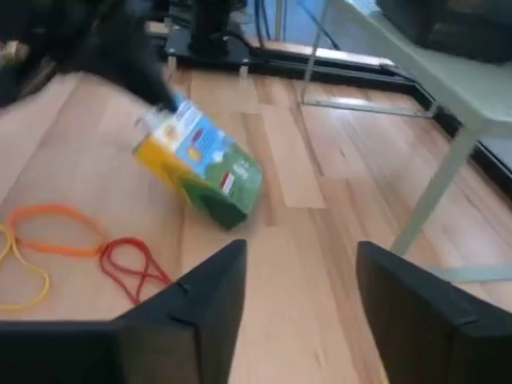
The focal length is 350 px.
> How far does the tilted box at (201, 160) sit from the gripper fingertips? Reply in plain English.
Close to 18.0 cm.
